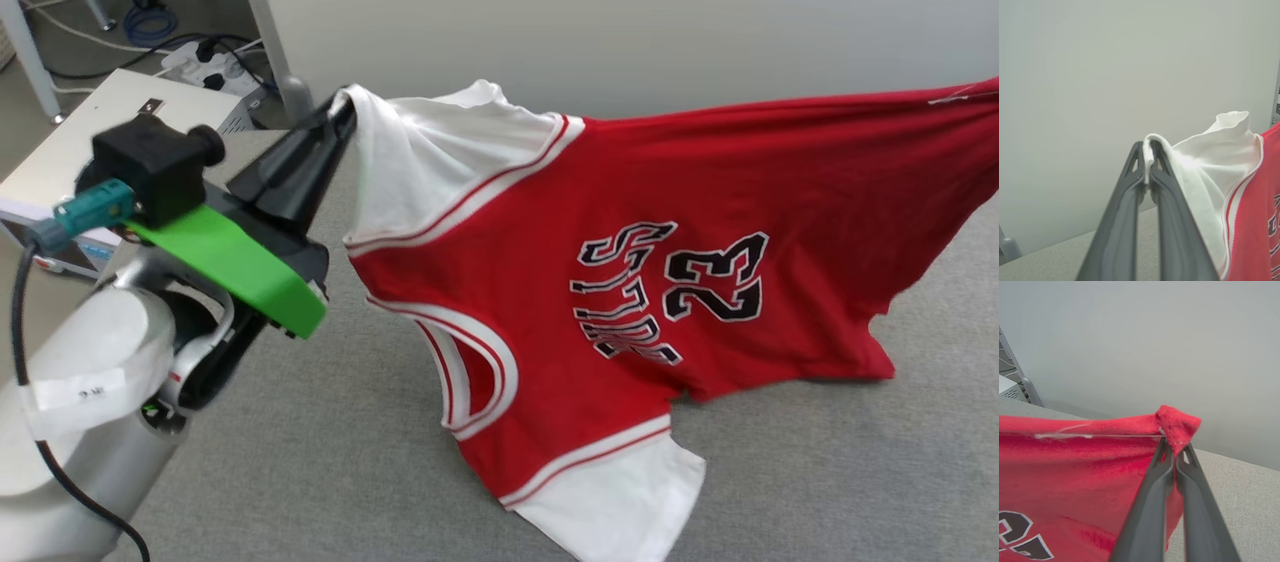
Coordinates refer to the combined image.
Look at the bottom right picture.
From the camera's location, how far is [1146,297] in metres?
0.44

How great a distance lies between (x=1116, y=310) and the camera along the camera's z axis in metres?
0.49

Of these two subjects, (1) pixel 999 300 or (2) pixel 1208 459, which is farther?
(1) pixel 999 300

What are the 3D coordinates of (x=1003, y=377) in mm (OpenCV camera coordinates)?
(-637, -208, 985)

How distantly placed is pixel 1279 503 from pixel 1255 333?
36.8 centimetres

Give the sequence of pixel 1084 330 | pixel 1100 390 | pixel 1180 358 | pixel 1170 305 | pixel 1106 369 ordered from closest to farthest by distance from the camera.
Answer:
1. pixel 1170 305
2. pixel 1180 358
3. pixel 1084 330
4. pixel 1106 369
5. pixel 1100 390

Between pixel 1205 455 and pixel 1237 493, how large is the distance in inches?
4.30

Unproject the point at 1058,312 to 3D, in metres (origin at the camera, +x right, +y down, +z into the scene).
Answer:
(-0.224, -0.306, 0.562)

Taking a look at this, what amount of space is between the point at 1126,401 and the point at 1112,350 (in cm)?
19.1

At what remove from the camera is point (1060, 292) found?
1.702ft

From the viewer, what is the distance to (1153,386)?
60.7 centimetres

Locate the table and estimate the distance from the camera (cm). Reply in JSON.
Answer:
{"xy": [1262, 499], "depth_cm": 35.6}

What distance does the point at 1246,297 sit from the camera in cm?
35.4

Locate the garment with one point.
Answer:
(1036, 464)

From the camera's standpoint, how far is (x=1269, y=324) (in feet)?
1.20

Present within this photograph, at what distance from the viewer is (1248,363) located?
43.8cm

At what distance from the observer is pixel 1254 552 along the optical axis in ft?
0.96

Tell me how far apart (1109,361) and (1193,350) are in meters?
0.27

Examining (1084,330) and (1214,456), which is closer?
(1214,456)
